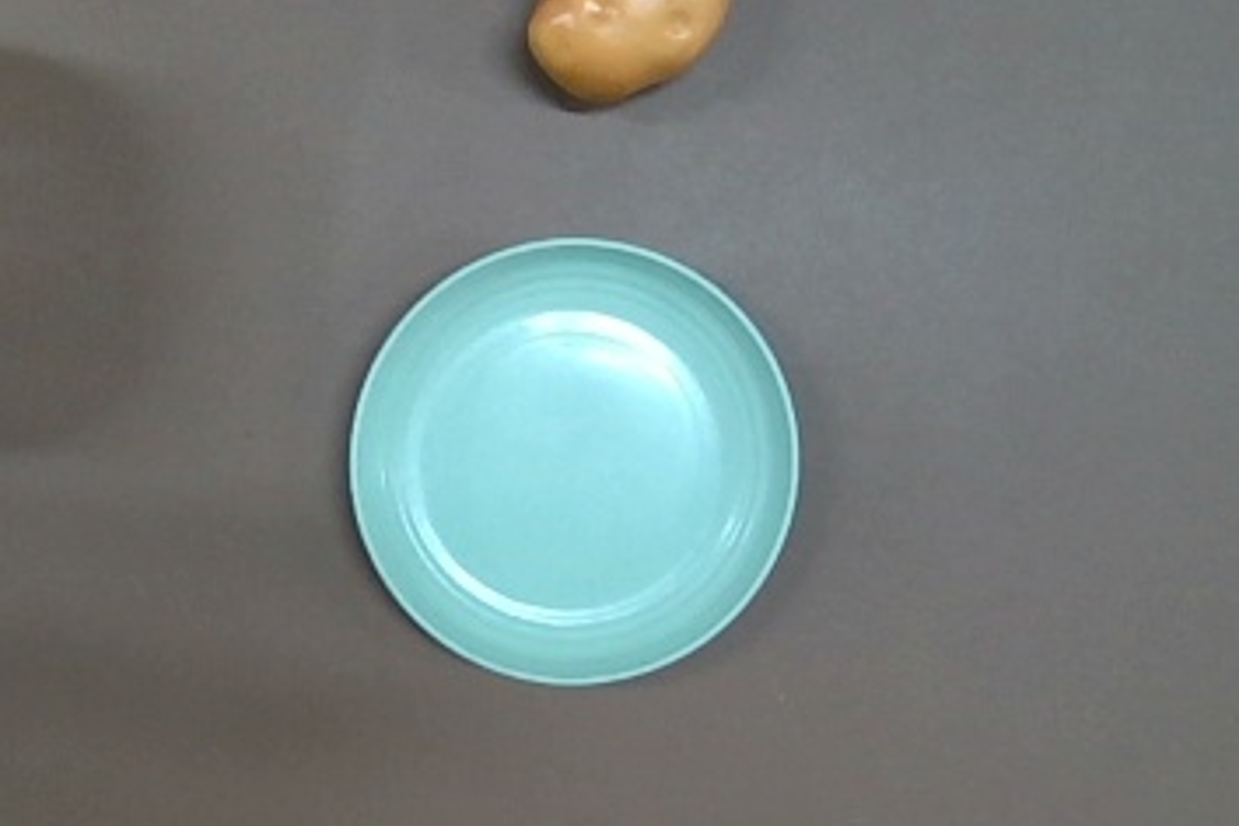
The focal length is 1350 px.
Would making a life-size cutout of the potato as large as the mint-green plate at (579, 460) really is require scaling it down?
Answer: No.
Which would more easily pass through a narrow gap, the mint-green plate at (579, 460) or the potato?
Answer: The potato.
